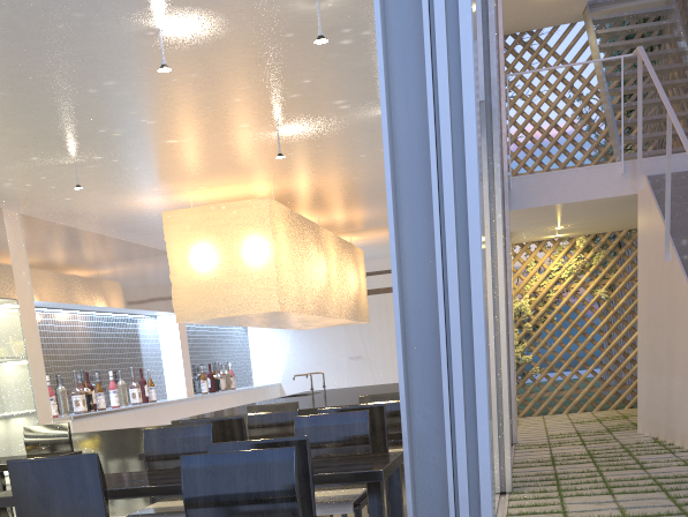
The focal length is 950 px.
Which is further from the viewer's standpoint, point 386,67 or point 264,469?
point 386,67

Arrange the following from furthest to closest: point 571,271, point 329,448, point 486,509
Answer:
point 571,271, point 329,448, point 486,509

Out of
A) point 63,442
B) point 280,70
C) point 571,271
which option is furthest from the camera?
point 571,271

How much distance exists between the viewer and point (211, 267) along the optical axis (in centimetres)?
400

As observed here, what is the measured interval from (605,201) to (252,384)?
3.09 m

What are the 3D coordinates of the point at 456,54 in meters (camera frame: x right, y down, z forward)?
(0.19, -0.31, 1.85)

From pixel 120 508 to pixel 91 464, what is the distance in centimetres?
225

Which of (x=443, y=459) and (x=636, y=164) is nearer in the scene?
(x=443, y=459)

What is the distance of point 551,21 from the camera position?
7.41 m

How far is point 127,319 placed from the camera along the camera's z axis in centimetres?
535

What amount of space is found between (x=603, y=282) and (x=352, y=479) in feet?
19.1

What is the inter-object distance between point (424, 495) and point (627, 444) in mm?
3295

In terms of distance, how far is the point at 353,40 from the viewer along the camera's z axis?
2503 mm

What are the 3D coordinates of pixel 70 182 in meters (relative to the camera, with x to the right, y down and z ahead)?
(-0.96, -0.25, 3.66)

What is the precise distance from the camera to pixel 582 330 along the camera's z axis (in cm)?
737

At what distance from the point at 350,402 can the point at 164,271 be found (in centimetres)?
202

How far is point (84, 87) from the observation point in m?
2.60

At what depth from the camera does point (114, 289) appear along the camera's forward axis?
16.2 feet

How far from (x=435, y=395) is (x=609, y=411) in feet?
18.6

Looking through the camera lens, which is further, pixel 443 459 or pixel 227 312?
pixel 227 312

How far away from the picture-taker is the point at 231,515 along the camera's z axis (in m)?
1.49

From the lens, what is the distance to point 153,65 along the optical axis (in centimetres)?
250

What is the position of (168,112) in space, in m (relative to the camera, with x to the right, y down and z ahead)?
(-0.48, -0.37, 2.91)
